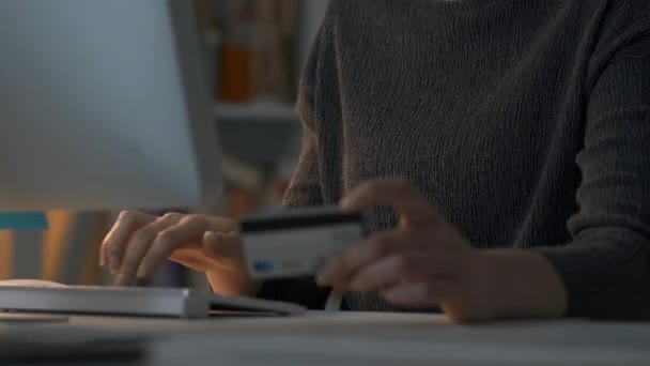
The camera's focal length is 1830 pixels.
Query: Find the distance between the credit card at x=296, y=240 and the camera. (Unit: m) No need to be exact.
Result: That's 1.3 metres.
